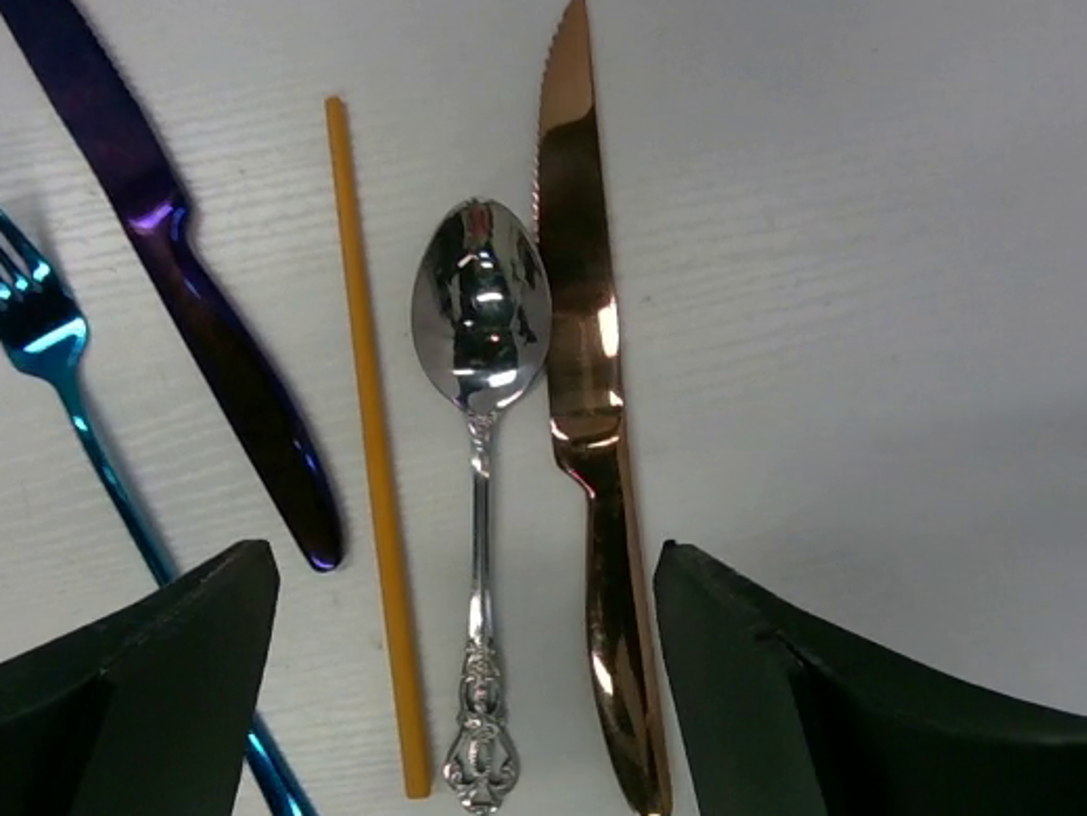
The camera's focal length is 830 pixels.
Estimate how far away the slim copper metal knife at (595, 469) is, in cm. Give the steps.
Real span: about 20.1 cm
Endpoints: (550, 46), (632, 807)
Span in the image = sqrt((632 - 550)^2 + (807 - 46)^2) = 765 px
Depth = focal length * real span / span in the image = 830 * 20.1 / 765 = 21.8 cm
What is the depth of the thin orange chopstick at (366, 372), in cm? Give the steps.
Real span: about 18.8 cm
Endpoints: (332, 97), (420, 797)
Span in the image = sqrt((420 - 332)^2 + (797 - 97)^2) = 706 px
Depth = focal length * real span / span in the image = 830 * 18.8 / 706 = 22.1 cm
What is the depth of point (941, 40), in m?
0.200
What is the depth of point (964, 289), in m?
0.207
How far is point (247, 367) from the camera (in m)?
0.216
